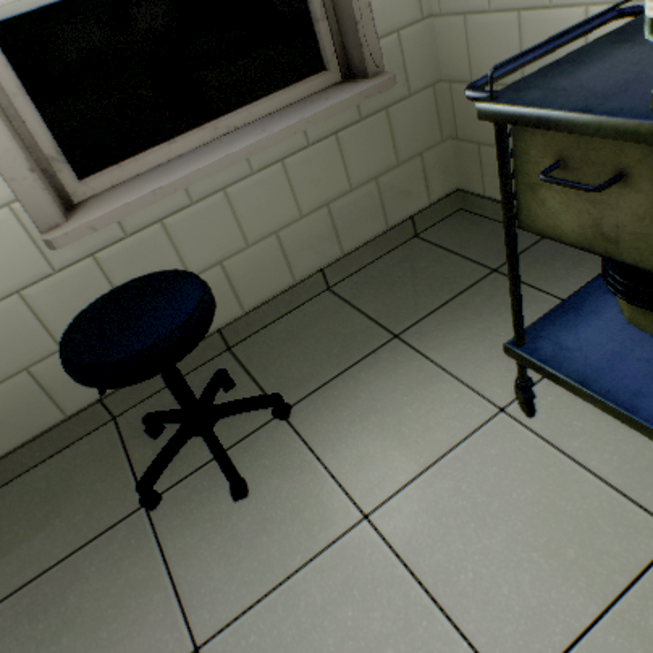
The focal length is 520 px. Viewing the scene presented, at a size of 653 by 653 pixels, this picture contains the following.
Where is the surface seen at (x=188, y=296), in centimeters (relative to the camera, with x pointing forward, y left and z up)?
(137, 37, 8)

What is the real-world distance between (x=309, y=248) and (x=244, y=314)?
383 mm

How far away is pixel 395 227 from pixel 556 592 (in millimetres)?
1570

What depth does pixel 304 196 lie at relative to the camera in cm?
203

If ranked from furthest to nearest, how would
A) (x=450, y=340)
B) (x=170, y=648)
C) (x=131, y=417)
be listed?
(x=131, y=417), (x=450, y=340), (x=170, y=648)

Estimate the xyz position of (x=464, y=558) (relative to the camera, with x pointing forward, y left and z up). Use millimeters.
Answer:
(1236, -324, -538)

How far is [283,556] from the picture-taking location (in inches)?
53.8

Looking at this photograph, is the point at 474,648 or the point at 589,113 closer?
the point at 589,113

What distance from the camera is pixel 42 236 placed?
1570 millimetres

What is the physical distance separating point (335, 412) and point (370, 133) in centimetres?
113

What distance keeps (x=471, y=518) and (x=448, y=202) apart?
1547mm

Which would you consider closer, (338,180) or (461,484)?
(461,484)

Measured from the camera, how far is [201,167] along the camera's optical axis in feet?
5.47

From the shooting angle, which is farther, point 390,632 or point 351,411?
point 351,411

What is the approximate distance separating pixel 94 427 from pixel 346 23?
1770 millimetres

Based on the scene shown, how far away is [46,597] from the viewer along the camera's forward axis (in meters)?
1.48

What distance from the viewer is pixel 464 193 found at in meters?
2.37

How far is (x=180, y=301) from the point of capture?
1.36 m

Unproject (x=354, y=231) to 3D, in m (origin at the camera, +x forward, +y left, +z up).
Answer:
(2.23, -0.12, 0.42)

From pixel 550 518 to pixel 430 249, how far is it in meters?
1.30

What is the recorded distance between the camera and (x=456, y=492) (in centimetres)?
137

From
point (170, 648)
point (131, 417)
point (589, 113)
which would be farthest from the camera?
point (131, 417)

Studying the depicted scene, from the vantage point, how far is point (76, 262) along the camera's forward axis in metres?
1.70
